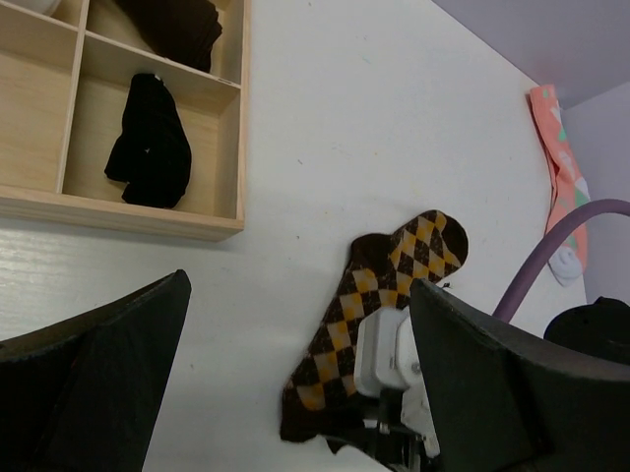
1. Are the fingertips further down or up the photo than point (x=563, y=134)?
Down.
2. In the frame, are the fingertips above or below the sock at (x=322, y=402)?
Above.
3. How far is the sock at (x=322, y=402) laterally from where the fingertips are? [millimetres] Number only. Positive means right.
13
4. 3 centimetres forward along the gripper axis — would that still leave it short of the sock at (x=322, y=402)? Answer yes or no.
No.
